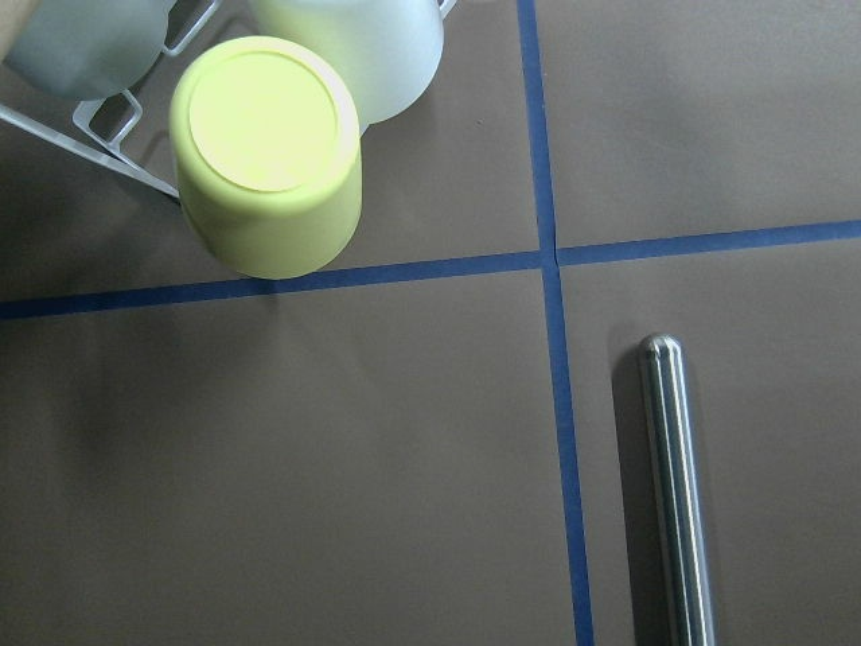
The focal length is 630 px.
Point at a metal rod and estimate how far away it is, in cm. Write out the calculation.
Pixel: (662, 357)
Opposite edges: (659, 493), (697, 488)
Size in pixels = sqrt((697 - 659)^2 + (493 - 488)^2) = 38 px
Physical size: about 2.0 cm
Depth = focal length * physical size / size in pixels = 630 * 2.0 / 38 = 33.2 cm
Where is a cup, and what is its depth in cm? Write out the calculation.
Pixel: (264, 121)
Opposite edges: (177, 170), (358, 143)
Size in pixels = sqrt((358 - 177)^2 + (170 - 143)^2) = 183 px
Physical size: about 5.5 cm
Depth = focal length * physical size / size in pixels = 630 * 5.5 / 183 = 18.9 cm
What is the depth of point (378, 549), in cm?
34.8
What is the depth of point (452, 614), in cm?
34.8
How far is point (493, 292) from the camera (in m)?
0.346
